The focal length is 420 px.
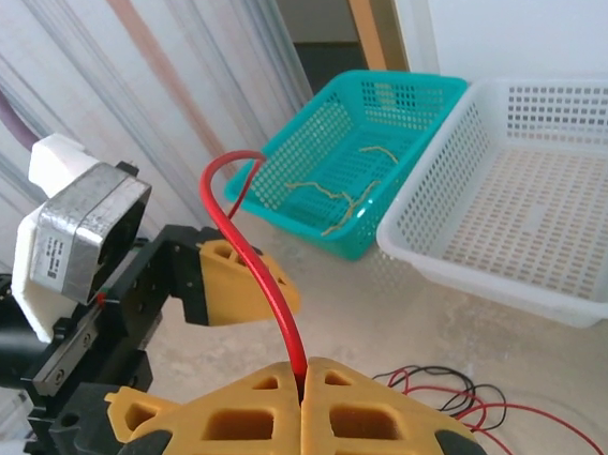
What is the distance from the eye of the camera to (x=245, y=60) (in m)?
0.854

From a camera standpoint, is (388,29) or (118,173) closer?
(118,173)

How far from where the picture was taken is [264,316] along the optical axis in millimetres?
249

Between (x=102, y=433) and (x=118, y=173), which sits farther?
(x=118, y=173)

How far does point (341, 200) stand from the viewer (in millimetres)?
711

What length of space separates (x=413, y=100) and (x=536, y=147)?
212 mm

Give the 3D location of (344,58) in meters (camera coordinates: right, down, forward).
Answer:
(0.266, -1.107, 2.762)

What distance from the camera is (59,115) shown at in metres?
0.642

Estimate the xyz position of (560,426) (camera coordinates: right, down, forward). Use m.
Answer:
(0.245, 0.190, 0.400)

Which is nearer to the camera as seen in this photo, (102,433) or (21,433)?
(102,433)

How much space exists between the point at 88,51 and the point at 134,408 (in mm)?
657

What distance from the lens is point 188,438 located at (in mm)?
61

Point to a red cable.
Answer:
(273, 288)

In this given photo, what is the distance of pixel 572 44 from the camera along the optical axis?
24.50 inches

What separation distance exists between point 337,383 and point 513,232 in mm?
538

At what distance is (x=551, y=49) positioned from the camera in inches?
25.40

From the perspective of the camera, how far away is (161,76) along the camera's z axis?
742 mm

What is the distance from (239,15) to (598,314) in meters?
0.767
